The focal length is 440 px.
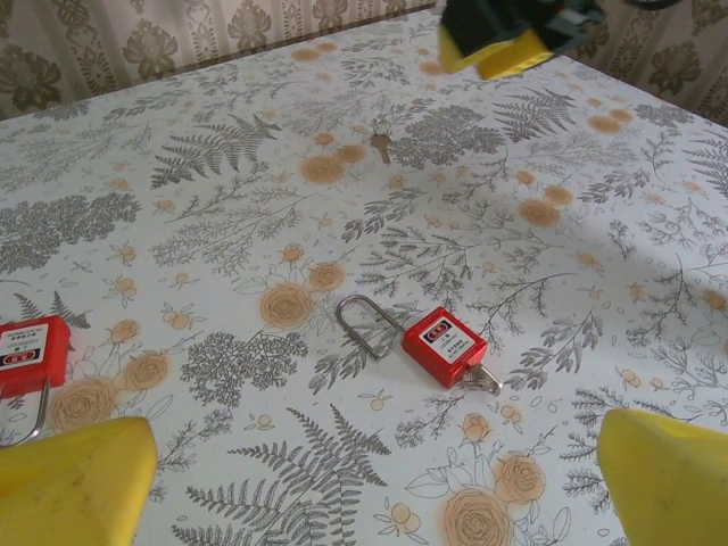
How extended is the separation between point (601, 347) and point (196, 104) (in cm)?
49.6

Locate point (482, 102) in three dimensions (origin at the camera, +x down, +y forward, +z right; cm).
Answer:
(-22.0, 56.8, 14.8)

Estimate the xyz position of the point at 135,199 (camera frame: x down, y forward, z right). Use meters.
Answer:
(-0.069, 0.408, -0.215)

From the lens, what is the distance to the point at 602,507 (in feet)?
0.853

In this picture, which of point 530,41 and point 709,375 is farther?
point 530,41

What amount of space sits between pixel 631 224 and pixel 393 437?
1.059ft

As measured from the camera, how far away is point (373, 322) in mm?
336

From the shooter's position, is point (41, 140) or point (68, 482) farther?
point (41, 140)

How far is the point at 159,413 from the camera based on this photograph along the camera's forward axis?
0.280 meters

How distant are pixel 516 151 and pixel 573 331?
24.1 centimetres

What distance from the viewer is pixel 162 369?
0.300m

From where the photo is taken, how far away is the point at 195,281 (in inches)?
13.81

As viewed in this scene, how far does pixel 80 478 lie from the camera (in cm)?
7.3

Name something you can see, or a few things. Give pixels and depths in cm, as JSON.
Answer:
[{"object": "table", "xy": [226, 226], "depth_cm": 39.2}, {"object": "red padlock", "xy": [445, 346], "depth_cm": 30.2}]

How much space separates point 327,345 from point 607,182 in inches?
14.10

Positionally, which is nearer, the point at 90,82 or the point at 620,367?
the point at 620,367

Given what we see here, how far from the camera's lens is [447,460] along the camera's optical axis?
0.894ft

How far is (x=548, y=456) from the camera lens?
0.913 feet
